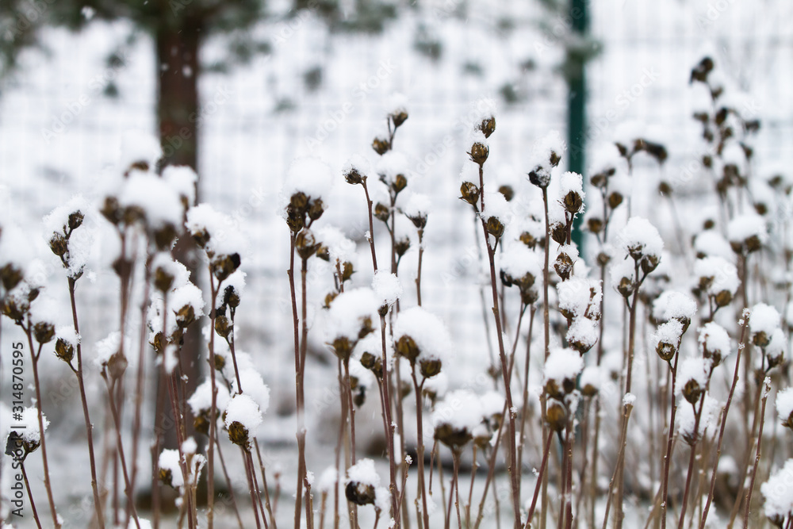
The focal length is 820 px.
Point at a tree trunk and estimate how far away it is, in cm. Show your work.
Location: (180, 151)
Endpoints: (174, 446), (177, 14)
Size in the image = √((177 - 174)² + (446 - 14)²) = 432 px
Real size ≈ 170.0 cm
Depth = focal length × real size / size in the image = 820 × 170.0 / 432 = 322.7 cm
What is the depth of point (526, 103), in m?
3.646
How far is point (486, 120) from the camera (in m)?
1.587
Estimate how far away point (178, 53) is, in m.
3.288
